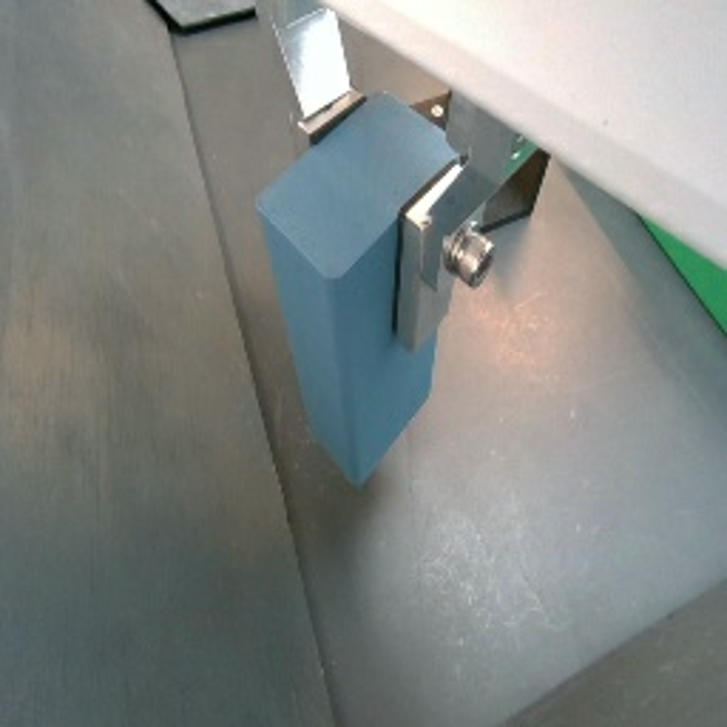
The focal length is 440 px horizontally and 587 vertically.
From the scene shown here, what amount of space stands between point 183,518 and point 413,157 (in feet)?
0.47

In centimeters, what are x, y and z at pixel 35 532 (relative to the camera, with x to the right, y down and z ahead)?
(-10.7, 4.2, 14.7)

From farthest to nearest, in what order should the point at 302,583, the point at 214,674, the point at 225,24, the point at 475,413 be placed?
the point at 225,24, the point at 475,413, the point at 302,583, the point at 214,674

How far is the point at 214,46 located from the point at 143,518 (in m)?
0.38

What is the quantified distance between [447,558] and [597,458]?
9.9 cm

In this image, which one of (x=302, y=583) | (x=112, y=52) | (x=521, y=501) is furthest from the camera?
(x=112, y=52)

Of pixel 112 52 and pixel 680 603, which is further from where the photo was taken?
pixel 112 52

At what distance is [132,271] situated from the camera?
235 millimetres

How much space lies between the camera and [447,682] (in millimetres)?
204

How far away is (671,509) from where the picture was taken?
0.24 metres

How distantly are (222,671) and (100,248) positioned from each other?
0.17m

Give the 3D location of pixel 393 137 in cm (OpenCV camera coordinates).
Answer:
(1.0, -4.7, 12.1)

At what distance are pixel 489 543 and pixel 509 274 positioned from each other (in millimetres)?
145

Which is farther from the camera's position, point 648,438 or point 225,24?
point 225,24

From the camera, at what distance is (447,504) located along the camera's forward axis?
0.24 m

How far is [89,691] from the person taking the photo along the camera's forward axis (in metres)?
0.14

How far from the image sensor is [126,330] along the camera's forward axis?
0.699 feet

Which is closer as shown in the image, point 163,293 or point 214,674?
point 214,674

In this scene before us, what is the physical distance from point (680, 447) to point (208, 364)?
269 millimetres

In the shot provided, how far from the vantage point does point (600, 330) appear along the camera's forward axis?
28.7 cm

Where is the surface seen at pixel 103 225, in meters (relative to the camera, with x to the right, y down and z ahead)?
(-0.136, -0.056, 0.237)

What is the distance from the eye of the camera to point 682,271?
0.997ft

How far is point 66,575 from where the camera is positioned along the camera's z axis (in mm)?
147
